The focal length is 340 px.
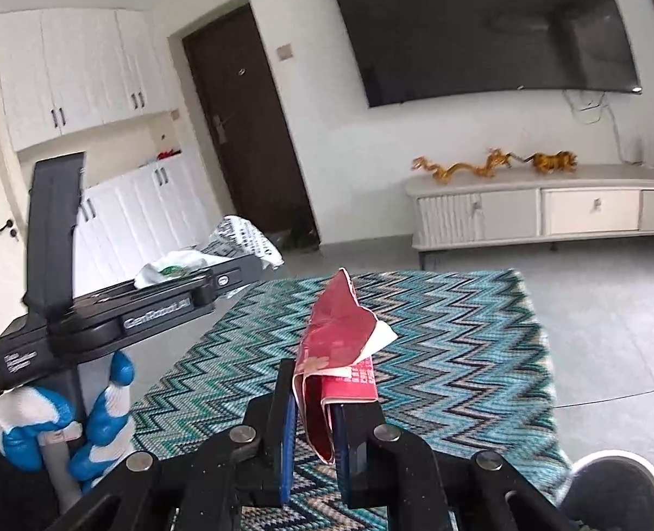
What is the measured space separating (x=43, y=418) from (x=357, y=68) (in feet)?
6.000

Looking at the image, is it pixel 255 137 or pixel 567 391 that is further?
pixel 255 137

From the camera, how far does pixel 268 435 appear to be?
77 mm

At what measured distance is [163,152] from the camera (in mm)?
2514

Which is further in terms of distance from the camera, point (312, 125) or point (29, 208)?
point (312, 125)

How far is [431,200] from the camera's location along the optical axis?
144.9cm

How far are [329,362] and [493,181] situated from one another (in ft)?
5.021

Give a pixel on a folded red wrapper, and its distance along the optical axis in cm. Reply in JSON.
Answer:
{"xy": [336, 341], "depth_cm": 11.0}

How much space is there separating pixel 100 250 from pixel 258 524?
2.058m

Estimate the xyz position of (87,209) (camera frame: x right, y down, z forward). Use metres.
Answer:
(-1.472, -0.370, 1.666)

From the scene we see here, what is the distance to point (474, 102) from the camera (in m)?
1.421

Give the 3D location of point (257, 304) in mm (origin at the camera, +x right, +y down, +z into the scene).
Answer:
(-143, 81, 679)

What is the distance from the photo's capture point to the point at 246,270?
0.725ft

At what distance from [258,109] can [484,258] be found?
77.37 inches

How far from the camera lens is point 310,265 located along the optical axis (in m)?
2.031

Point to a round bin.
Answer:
(616, 509)

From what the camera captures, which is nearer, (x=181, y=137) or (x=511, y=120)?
(x=511, y=120)

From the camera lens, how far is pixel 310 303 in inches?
24.91

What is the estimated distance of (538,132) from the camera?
1.374m
